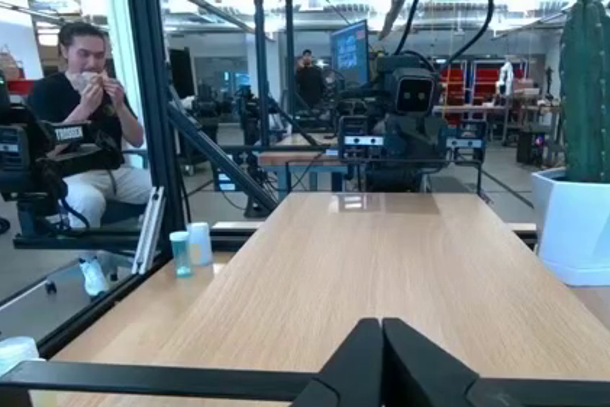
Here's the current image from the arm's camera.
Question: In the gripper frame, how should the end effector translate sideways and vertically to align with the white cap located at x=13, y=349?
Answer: Left: 271 millimetres; down: 139 millimetres

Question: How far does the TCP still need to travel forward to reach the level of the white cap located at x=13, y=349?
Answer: 221 millimetres

